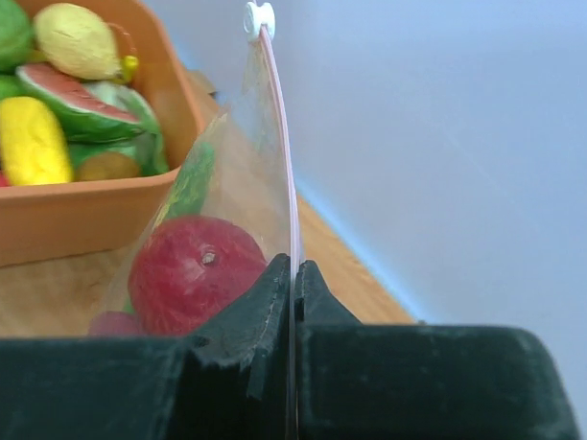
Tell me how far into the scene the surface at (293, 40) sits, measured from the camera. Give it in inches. 22.9 inches.
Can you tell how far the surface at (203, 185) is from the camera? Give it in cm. 22.4 centimetres.
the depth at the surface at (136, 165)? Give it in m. 0.397 metres.
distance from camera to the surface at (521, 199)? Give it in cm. 49.3 centimetres.
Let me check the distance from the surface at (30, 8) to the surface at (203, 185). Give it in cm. 36.4 centimetres.
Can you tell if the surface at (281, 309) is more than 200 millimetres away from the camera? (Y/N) N.
